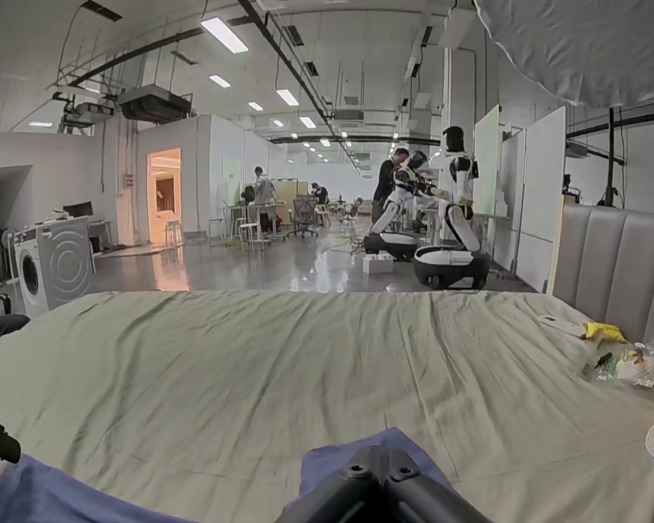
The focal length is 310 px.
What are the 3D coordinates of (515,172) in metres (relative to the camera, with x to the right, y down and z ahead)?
(2.137, -1.134, 3.157)

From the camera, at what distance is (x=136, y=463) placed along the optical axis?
11.78 inches

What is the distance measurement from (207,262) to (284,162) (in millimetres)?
3549

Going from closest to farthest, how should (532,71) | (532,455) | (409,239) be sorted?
(532,455) → (532,71) → (409,239)

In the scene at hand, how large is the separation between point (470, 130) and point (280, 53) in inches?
146.46

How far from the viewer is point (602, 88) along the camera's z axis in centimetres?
72.0

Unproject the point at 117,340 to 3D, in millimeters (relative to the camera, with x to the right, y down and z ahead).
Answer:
(-537, 170, 671)

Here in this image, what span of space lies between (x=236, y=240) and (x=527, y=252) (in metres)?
5.097

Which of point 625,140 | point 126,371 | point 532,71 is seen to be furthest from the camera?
point 625,140

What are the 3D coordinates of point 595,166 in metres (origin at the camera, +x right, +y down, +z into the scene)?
(6.954, -2.969, 6.081)

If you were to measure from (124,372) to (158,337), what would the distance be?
0.171m

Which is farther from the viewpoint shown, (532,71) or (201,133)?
(201,133)

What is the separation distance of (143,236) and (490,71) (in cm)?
819.9

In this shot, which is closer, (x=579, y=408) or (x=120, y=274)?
(x=579, y=408)

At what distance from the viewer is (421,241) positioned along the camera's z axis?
3.970 m

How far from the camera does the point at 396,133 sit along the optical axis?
23.246ft

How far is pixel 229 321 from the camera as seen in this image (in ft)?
2.565

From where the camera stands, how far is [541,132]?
2.395 meters

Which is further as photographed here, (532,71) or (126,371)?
(532,71)

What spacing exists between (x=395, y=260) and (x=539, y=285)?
1823mm

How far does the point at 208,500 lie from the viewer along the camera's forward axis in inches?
10.15

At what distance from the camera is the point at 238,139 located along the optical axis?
7277 millimetres

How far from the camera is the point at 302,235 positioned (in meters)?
6.442
